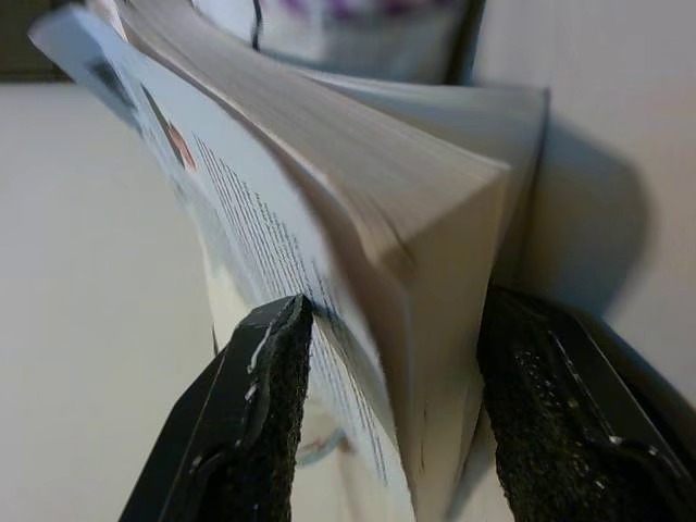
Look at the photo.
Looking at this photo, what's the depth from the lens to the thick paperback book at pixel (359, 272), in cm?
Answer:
About 7.2 cm.
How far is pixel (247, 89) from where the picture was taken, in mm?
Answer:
About 97 mm.
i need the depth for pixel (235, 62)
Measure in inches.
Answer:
About 4.2 in.
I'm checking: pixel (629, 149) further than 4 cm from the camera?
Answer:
Yes.
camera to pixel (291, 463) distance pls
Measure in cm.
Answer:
About 8.5 cm.
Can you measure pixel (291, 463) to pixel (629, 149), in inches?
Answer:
About 3.1 in.
